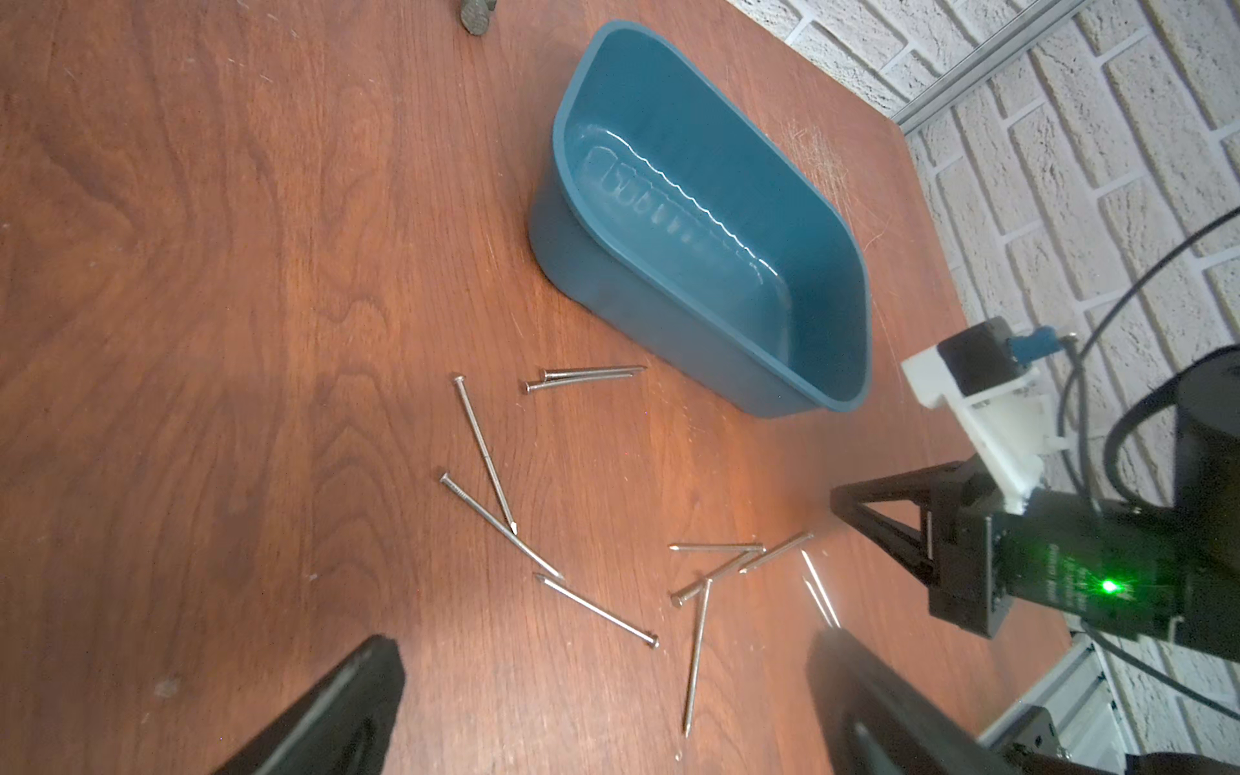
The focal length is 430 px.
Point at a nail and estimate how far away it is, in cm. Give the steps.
Location: (458, 378)
Endpoints: (457, 376), (513, 534)
Apparent size = √((513 − 457)² + (534 − 376)²) = 168 px
True size ≈ 7.5 cm
Depth = focal length × true size / apparent size = 430 × 7.5 / 168 = 19.2 cm
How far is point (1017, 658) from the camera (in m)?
0.432
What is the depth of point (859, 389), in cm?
27.9
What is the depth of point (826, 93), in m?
0.565
